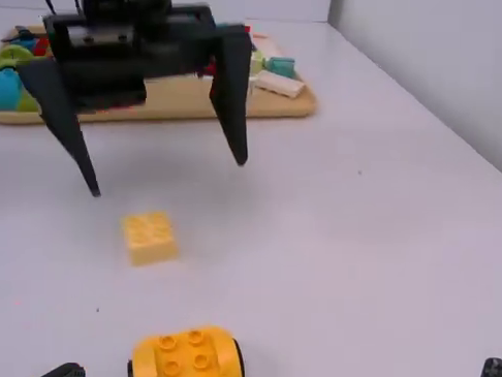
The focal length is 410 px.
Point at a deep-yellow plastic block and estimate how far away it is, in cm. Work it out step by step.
Position in the image: (148, 232)
Edges: (145, 214), (155, 262)
Size in the image = √((155 − 145)² + (262 − 214)²) = 49 px
Real size ≈ 3.8 cm
Depth = focal length × real size ÷ size in the image = 410 × 3.8 ÷ 49 = 31.8 cm
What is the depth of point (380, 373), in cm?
26.0
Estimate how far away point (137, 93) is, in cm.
28.1
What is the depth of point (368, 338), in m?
0.28
